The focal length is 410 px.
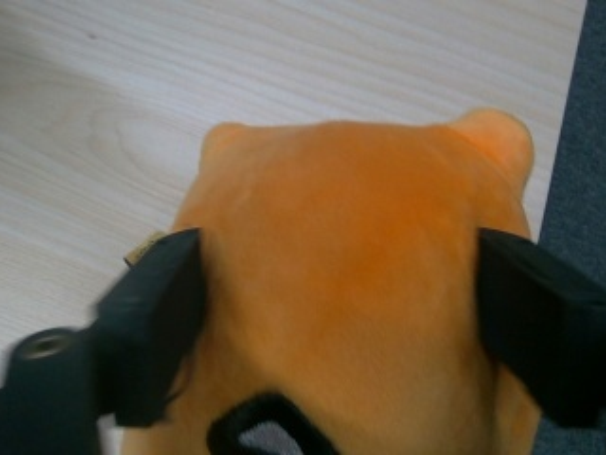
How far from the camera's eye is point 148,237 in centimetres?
18.7

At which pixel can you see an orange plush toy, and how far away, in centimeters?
[356,285], 7.6 centimeters

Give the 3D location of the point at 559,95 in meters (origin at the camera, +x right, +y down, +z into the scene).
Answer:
(0.143, -0.073, 0.227)

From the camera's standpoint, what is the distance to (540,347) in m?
0.068

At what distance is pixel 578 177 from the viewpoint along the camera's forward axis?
928mm

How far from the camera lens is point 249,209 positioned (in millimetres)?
85

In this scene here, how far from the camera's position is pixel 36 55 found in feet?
0.685

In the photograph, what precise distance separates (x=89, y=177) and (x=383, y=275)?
0.548ft

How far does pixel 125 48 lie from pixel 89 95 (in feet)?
0.107

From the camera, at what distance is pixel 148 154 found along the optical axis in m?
0.199

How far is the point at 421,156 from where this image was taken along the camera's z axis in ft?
0.289

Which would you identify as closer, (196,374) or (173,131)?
(196,374)

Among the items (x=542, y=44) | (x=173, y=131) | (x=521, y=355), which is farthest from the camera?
(x=542, y=44)

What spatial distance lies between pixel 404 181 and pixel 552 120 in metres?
0.186

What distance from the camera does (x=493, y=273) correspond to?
0.080 meters

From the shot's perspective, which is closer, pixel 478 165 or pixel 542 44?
pixel 478 165

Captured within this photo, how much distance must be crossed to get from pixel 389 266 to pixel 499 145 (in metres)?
0.047

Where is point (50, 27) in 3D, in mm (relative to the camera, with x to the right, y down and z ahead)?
(-133, -105, 214)
